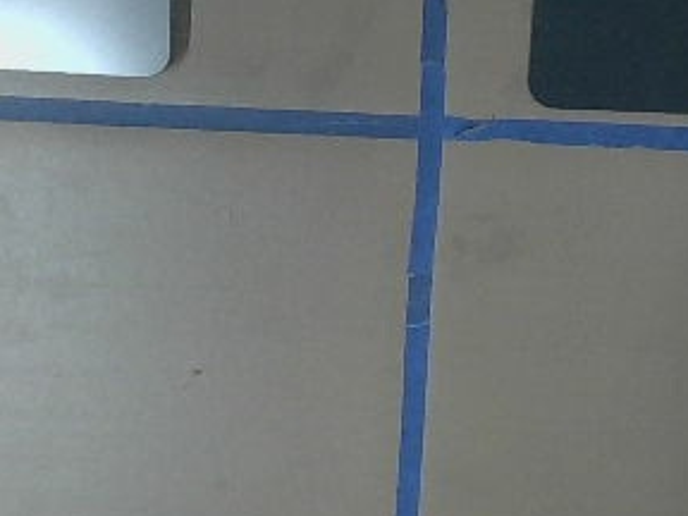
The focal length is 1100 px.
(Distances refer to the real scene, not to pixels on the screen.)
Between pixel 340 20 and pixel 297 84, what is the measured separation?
0.032 m

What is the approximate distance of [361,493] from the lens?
0.493 metres

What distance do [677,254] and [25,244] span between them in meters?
0.275

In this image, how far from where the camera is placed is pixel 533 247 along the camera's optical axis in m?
0.463

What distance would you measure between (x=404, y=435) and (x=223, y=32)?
0.189 m

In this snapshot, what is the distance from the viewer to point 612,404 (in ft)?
1.574

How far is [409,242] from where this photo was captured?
0.465 meters

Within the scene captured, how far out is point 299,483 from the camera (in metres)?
0.493

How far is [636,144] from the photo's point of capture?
1.478ft

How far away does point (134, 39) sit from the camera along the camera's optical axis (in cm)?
44.1

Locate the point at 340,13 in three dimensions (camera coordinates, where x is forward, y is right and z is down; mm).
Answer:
(442, -1, -99)

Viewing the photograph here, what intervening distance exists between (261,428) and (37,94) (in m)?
0.170

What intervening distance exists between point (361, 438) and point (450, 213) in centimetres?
10.7

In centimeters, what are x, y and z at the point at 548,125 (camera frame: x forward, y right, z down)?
(45.0, 8.4, -5.5)

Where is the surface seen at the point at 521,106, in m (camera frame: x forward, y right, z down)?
(0.449, 0.073, -0.062)

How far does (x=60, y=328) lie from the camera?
0.478 meters

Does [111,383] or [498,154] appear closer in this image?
[498,154]

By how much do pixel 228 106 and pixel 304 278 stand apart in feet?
0.260

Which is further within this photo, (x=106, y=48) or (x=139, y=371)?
(x=139, y=371)

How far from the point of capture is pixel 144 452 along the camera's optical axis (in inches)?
19.35
